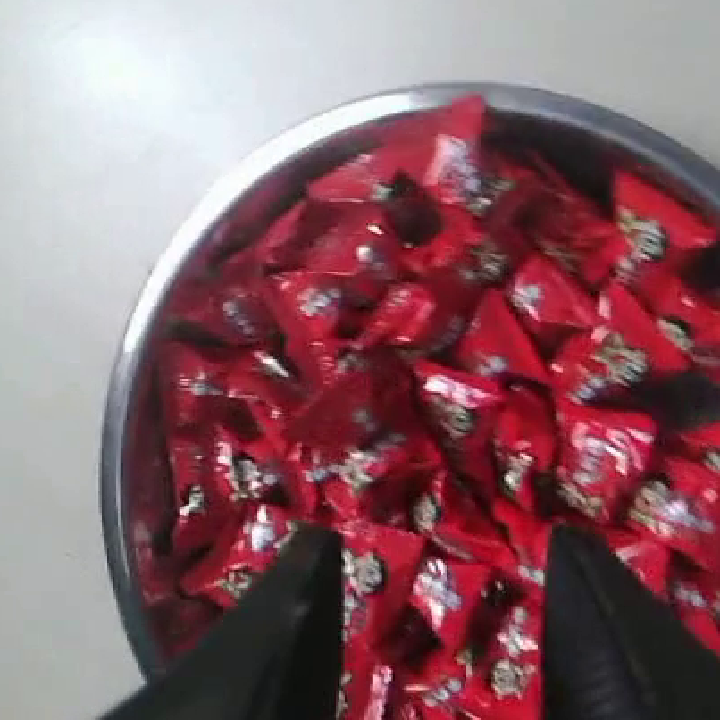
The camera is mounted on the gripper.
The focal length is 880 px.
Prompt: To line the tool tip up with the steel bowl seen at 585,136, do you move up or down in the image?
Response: up

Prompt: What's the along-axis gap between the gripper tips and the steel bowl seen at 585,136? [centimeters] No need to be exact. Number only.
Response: 14

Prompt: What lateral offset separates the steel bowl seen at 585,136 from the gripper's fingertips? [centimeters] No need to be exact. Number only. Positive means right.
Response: 4

